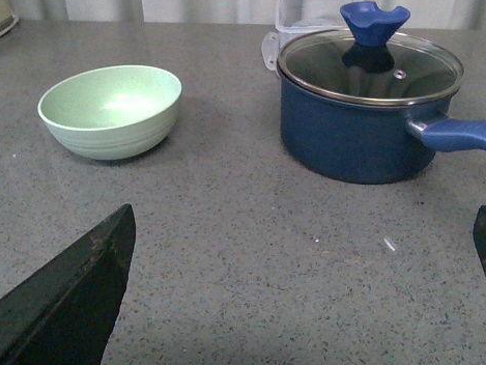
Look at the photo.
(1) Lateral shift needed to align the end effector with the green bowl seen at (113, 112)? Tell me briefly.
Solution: 17.4 cm to the left, approximately.
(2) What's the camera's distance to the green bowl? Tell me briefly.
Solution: 45.6 cm from the camera.
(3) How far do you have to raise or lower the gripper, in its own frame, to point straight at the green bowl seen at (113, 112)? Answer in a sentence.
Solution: It's 14.9 cm down.
